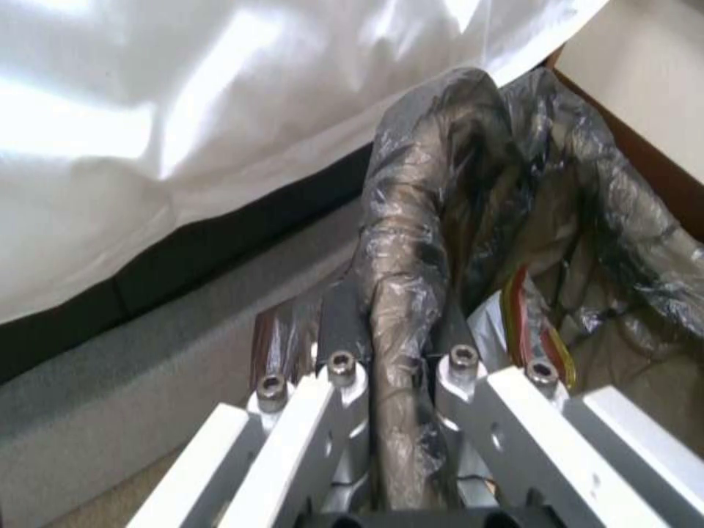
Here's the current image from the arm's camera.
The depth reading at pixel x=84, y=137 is 0.185 m.
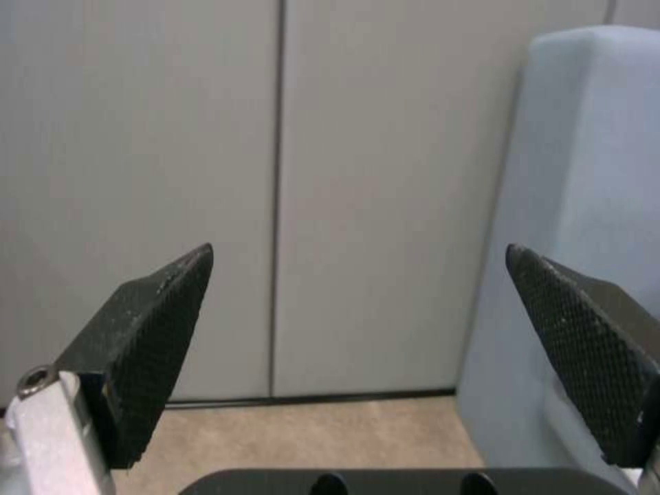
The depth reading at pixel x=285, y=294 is 0.641 m.
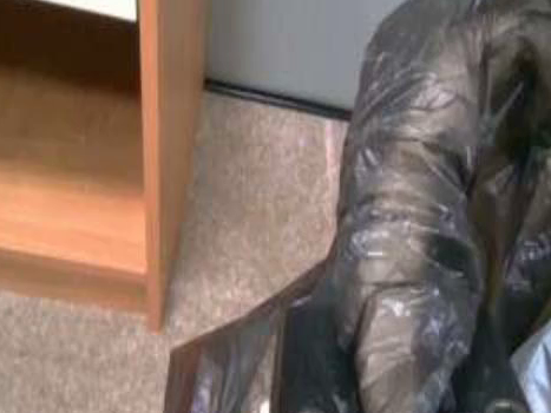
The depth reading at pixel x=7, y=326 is 0.617 m.
